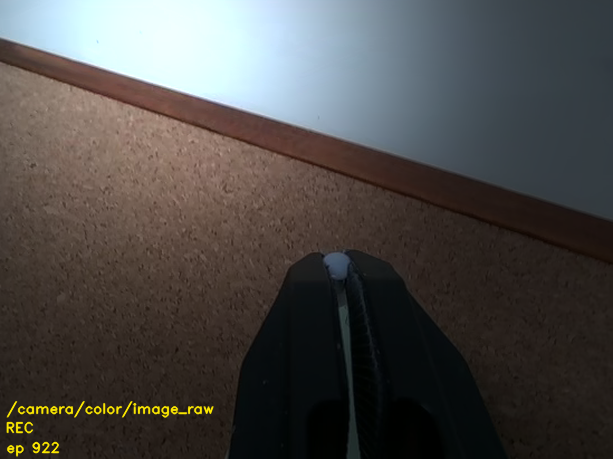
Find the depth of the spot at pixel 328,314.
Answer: The spot at pixel 328,314 sits about 7.2 cm away.
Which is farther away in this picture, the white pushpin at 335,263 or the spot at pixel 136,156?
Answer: The spot at pixel 136,156 is deeper.
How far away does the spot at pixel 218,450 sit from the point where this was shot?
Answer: That's 11.3 cm.
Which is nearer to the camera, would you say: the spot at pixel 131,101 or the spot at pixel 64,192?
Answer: The spot at pixel 64,192.
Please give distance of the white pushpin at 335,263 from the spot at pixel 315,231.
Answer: roughly 6.6 cm
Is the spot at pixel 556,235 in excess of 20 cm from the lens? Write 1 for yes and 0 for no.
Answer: 0
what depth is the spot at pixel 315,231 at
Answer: Somewhere near 15.8 cm.
